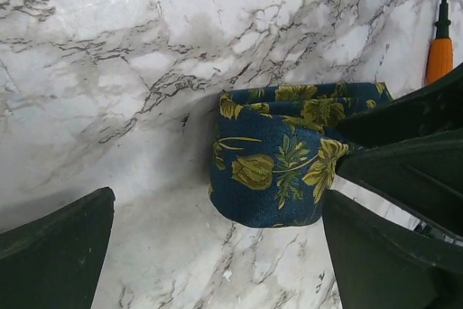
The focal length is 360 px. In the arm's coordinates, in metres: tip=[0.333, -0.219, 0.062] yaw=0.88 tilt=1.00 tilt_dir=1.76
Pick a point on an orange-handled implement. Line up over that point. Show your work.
Orange-handled implement: at (439, 61)
Spot straight below the gripper: (154, 178)
Gap right in the picture ≈ 0.384 m
Gap up in the picture ≈ 0.080 m
Picture right, in the arm's axes = (cos(yaw), sin(yaw)) = (cos(0.88), sin(0.88)) = (0.637, 0.771)
Picture up, in the arm's axes = (-sin(yaw), cos(yaw)) = (-0.771, 0.637)
Move = gap right × picture right + gap up × picture up = 0.384 × (0.637, 0.771) + 0.080 × (-0.771, 0.637) = (0.183, 0.347) m
New position = tip + move = (0.333, -0.219) + (0.183, 0.347) = (0.516, 0.128) m
Distance to move = √(0.183² + 0.347²) = 0.392 m
Lined up before moving (within 0.02 m)? 0.392 ≥ 0.02, so no
